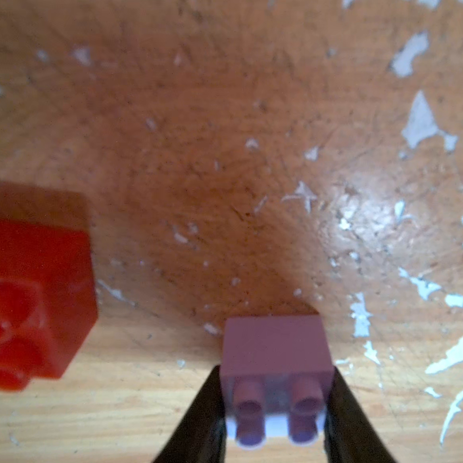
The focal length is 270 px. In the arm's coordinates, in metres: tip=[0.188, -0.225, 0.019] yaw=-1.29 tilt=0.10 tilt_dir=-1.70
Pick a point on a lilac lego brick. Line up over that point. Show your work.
Lilac lego brick: pixel (276, 371)
Where the gripper would land: (271, 377)
Error right in the picture ≈ 0.000 m
Error up in the picture ≈ 0.023 m
Picture right, in the arm's axes = (cos(yaw), sin(yaw)) = (cos(-1.29), sin(-1.29)) = (0.277, -0.961)
Picture up, in the arm's axes = (-sin(yaw), cos(yaw)) = (0.961, 0.277)
Move = error right × picture right + error up × picture up = 0.000 × (0.277, -0.961) + 0.023 × (0.961, 0.277) = (0.022, 0.006) m
Goal = tip + move = (0.188, -0.225) + (0.022, 0.006) = (0.210, -0.219) m
Distance to move = √(0.022² + 0.006²) = 0.023 m
Lined up before the move (within 0.02 m)? 0.023 ≥ 0.02, so no
